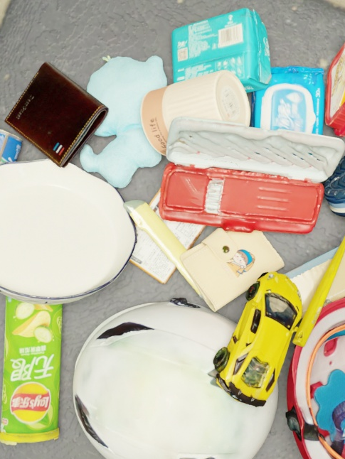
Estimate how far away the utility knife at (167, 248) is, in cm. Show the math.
Opposite edges: (125, 208), (212, 305)
Real span across the view ≈ 16.2 cm
Apparent span = √((212 − 125)² + (305 − 208)²) = 130 px
Focal length ≈ 650 px
Distance from the camera = focal length × real span / apparent span = 650 × 16.2 / 130 = 81.0 cm
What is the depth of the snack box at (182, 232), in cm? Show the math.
Opposite edges: (201, 224), (160, 283)
Real span across the view ≈ 9.2 cm
Apparent span = √((201 − 160)² + (283 − 224)²) = 72 px
Distance from the camera = focal length × real span / apparent span = 650 × 9.2 / 72 = 83.1 cm
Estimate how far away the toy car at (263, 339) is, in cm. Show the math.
Opposite edges: (290, 280), (232, 397)
Real span across the view ≈ 14.4 cm
Apparent span = √((290 − 232)² + (397 − 280)²) = 131 px
Distance from the camera = focal length × real span / apparent span = 650 × 14.4 / 131 = 71.5 cm
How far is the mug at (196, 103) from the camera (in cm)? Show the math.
Opposite edges: (142, 128), (246, 92)
Real span across the view ≈ 13.3 cm
Apparent span = √((246 − 142)² + (128 − 92)²) = 110 px
Distance from the camera = focal length × real span / apparent span = 650 × 13.3 / 110 = 78.6 cm
